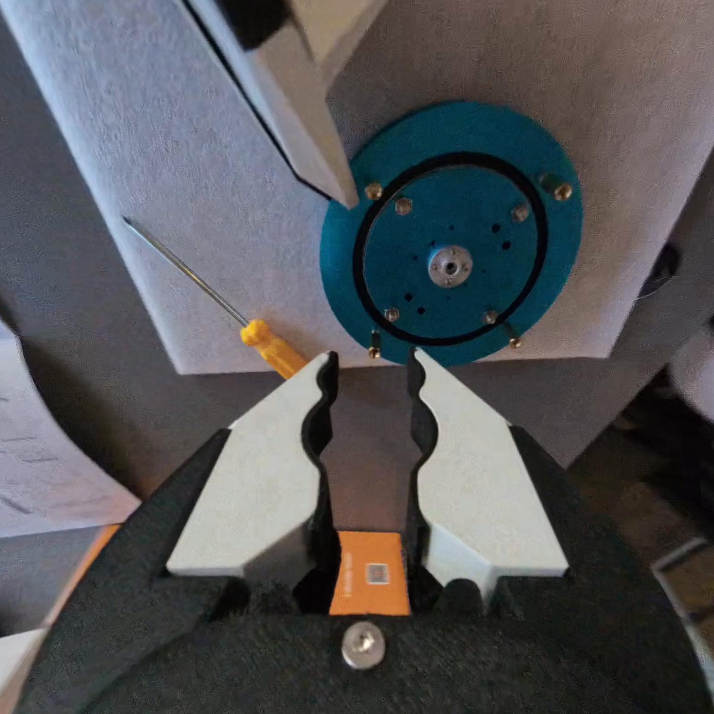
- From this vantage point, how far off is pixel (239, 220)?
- About 18.8 centimetres.
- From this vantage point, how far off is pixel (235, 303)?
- About 21.5 centimetres.
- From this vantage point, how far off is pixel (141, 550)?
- About 6.6 centimetres.
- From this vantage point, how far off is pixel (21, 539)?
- About 36.3 centimetres.
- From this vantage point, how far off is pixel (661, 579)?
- About 205.4 centimetres.
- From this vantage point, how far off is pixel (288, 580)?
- About 6.9 centimetres.
